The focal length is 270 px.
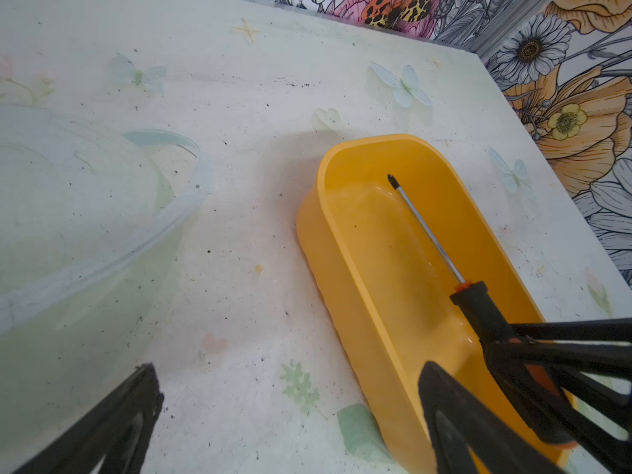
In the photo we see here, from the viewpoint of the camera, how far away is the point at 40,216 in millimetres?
151

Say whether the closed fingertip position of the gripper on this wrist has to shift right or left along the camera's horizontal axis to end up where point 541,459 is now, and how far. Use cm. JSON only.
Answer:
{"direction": "right", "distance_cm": 5.8}

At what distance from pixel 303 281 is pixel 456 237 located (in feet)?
0.542

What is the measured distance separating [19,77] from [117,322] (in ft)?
0.611

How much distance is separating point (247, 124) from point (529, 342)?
272 mm

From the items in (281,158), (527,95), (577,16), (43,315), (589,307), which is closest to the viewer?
(43,315)

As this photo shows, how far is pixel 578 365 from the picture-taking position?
15.7cm

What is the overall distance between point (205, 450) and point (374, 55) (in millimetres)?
494

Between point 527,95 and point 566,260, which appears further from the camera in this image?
point 527,95

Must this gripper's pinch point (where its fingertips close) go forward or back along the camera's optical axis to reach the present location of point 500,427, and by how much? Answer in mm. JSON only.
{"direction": "back", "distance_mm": 24}

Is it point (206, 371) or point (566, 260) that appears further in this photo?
point (566, 260)

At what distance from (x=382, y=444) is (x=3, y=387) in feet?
0.768

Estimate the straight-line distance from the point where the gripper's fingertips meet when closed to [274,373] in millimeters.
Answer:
103

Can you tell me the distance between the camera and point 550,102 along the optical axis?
0.644 meters

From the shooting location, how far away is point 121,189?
17.9 centimetres

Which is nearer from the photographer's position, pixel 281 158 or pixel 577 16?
pixel 281 158

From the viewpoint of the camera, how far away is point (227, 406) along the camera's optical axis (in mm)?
167

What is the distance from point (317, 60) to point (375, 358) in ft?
1.115

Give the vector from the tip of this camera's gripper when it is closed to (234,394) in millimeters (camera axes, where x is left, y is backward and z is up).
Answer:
(44, -76, -47)

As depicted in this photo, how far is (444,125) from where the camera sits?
44.4 centimetres

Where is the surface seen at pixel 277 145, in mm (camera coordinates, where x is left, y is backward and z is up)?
(41, -263, 86)

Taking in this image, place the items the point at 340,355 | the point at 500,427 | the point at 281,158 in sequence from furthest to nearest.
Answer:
the point at 281,158 > the point at 340,355 > the point at 500,427

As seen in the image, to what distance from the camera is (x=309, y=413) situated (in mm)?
189

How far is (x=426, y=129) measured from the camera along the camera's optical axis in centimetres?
41.3

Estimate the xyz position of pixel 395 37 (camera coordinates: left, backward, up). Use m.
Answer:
(-0.138, -0.478, 0.333)

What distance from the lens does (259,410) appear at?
175 mm

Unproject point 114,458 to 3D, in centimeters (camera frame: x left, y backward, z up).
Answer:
(6.0, -7.5, -6.1)
